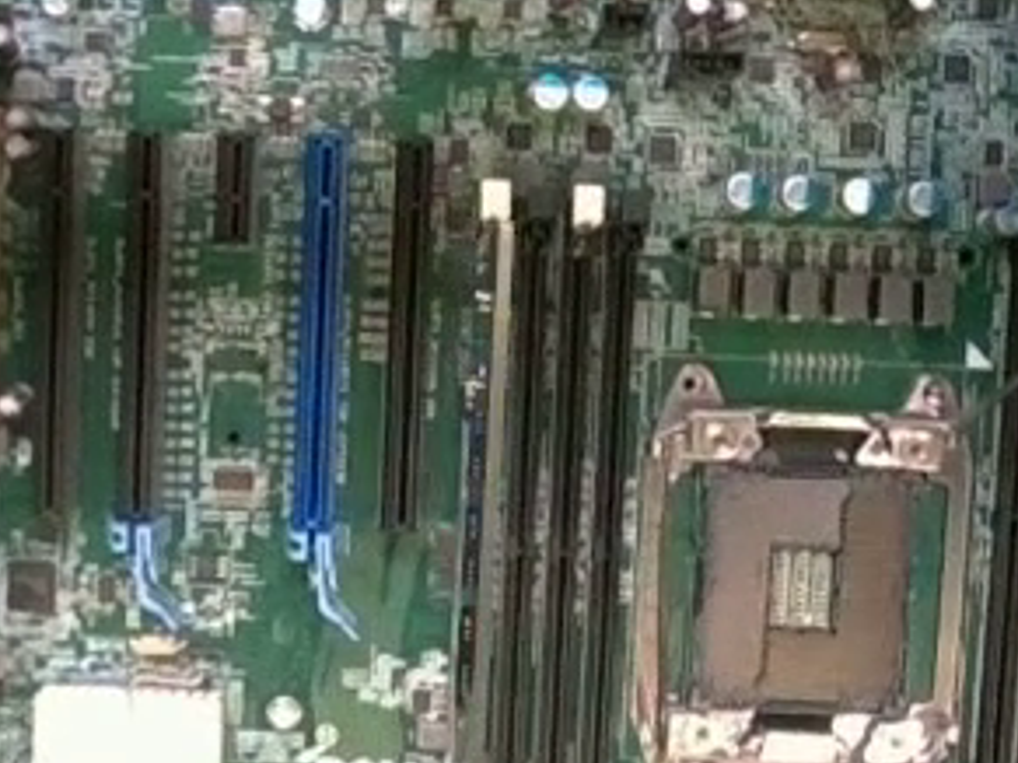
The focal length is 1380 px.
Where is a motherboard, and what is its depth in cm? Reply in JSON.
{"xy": [400, 379], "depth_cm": 31.8}
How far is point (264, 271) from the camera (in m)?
0.322
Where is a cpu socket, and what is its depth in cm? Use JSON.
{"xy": [806, 537], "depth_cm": 32.1}
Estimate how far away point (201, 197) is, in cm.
32.1
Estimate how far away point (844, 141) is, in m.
0.316
